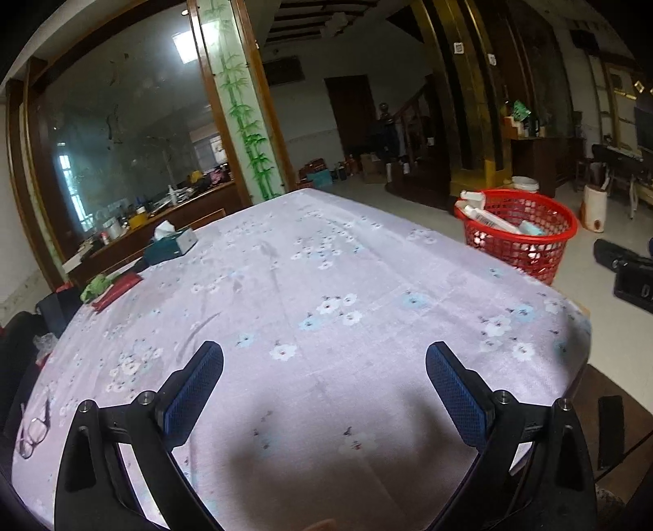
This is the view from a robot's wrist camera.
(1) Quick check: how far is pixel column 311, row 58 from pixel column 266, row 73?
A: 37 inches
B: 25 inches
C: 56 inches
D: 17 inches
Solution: A
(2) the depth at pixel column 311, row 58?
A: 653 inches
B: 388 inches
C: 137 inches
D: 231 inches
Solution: C
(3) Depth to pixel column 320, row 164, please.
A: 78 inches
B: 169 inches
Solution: B
